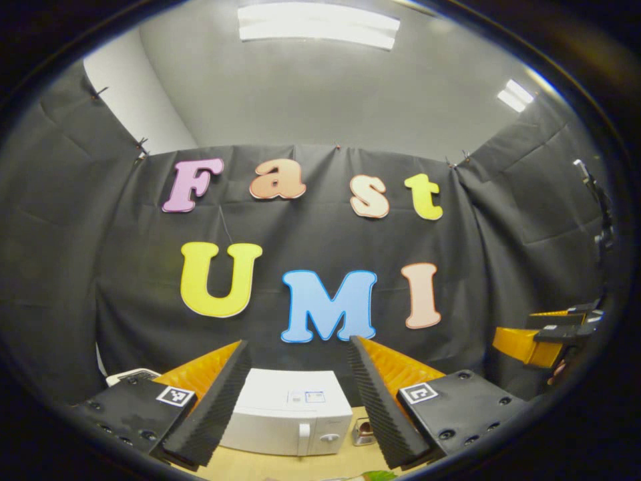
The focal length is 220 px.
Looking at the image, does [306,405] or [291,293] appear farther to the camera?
[291,293]

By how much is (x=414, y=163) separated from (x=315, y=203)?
715mm

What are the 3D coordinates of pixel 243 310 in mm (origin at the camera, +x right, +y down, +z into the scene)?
(-284, 300, 720)

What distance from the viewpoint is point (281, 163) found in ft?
3.285

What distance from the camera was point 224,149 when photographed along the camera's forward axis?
1.014m

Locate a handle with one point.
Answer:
[304, 437]

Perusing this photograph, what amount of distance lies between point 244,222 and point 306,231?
26.8cm

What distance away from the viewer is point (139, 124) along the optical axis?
3.849 feet

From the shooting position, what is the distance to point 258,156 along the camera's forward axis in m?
1.015

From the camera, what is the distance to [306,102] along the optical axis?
6.170 ft

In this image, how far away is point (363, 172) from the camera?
3.428 feet

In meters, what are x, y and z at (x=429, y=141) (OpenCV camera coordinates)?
(1.423, -1.422, 2.190)

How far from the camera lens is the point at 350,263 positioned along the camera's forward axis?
0.856 m

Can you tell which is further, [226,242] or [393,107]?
[393,107]

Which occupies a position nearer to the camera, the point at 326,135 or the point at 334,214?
the point at 334,214

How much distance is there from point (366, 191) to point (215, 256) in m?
0.761

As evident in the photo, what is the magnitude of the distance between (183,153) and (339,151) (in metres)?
0.913

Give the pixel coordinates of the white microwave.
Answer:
(289,414)

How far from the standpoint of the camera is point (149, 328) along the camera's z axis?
579 mm
